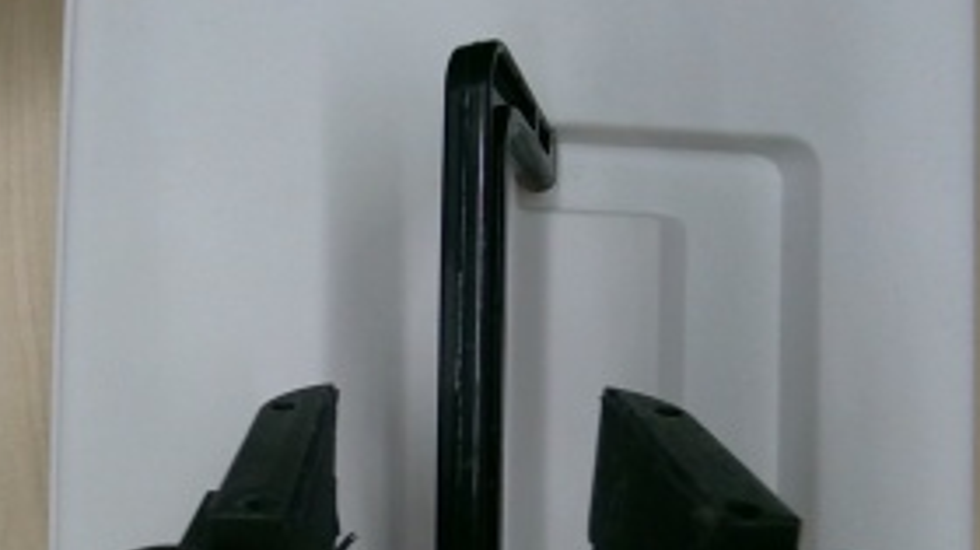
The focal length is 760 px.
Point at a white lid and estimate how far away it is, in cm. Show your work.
Pixel: (211, 194)
Edge pixels: (57, 388), (971, 388)
Size in pixels = 971 - 57 = 914 px
Real size ≈ 17.7 cm
Distance = focal length · real size / size in pixels = 760 · 17.7 / 914 = 14.7 cm
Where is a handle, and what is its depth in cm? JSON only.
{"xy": [470, 404], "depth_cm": 8.6}
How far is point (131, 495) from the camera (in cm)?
12.9
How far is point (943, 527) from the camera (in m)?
0.148
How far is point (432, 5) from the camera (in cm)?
13.0
